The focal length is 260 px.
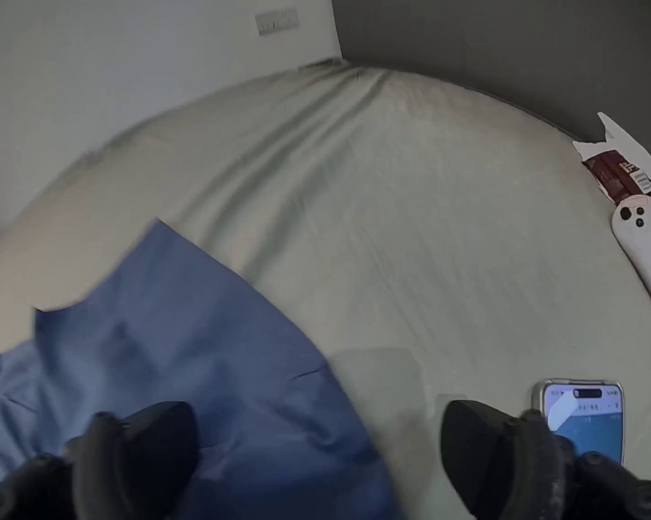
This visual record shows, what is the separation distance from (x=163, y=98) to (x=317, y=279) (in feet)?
3.91

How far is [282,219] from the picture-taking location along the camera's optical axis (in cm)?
20.6

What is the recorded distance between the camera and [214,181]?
267 mm

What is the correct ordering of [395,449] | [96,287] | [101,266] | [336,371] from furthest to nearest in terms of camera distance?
[101,266] → [96,287] → [336,371] → [395,449]

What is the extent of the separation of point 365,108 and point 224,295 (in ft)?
1.20

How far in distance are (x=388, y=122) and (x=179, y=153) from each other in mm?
326

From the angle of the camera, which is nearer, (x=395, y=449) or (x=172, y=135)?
(x=395, y=449)

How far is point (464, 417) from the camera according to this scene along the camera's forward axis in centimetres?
9.8

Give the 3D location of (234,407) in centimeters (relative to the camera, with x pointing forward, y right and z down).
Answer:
(14.4, -5.9, 9.4)

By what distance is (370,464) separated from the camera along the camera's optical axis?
0.09m

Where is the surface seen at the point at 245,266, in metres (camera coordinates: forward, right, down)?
(0.176, -0.055, 0.004)

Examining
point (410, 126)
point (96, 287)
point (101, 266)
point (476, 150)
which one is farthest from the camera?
point (410, 126)

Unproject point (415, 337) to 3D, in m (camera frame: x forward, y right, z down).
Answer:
(0.129, 0.048, 0.041)

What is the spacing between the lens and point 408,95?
42.3 centimetres

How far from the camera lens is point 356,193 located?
219 millimetres

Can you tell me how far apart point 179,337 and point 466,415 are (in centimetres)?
16.4

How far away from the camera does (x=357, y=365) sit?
123 mm

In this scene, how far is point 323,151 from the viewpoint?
0.28m

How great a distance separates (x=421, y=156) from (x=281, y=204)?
15.6 cm

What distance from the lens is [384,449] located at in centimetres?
9.4

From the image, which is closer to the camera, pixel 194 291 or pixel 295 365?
pixel 295 365

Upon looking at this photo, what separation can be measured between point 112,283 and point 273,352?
17.0 centimetres

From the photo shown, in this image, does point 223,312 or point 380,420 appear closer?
point 380,420
